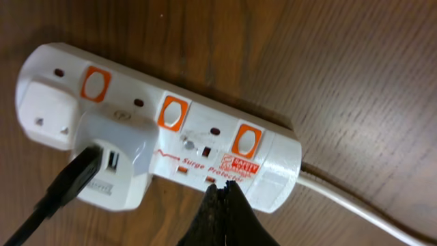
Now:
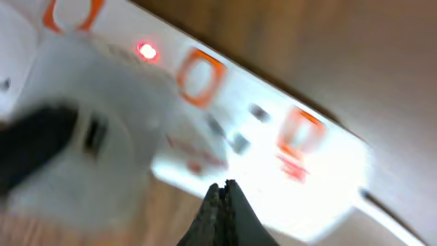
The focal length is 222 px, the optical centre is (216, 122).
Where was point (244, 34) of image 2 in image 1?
[204, 76]
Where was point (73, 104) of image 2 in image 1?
[99, 146]
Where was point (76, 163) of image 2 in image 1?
[106, 175]
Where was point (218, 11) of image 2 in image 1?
[183, 65]
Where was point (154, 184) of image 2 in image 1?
[164, 181]
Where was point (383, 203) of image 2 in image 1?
[339, 183]
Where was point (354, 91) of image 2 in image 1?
[292, 103]
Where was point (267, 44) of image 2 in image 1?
[221, 81]
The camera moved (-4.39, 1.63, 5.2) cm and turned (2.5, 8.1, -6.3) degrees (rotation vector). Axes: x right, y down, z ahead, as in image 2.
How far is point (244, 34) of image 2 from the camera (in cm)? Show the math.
In image 1: (204, 76)
Lens distortion: small
Without the rotation = (204, 76) rotated by (-2.5, -8.1, 6.3) degrees = (177, 83)
Parallax in x = 177 - 244 = -67 px
Pixels from centre = 177 - 216 = -39 px
Depth = (focal length · move right - pixels from centre · move ahead) / parallax = (222 · (-4.39) - (-39) · 5.2) / (-67) = (-974.58 - (-202.8)) / (-67) = -771.78 / (-67) = 11.5 cm
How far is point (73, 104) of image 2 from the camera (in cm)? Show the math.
In image 1: (99, 146)
Lens distortion: small
Without the rotation = (99, 146) rotated by (-2.5, -8.1, 6.3) degrees = (52, 142)
Parallax in y = 142 - 104 = 38 px
Pixels from centre = 142 - 122 = 20 px
Depth = (focal length · move down - pixels from centre · move ahead) / parallax = (222 · 1.63 - 20 · 5.2) / 38 = (361.86 - 104) / 38 = 257.86 / 38 = 6.8 cm
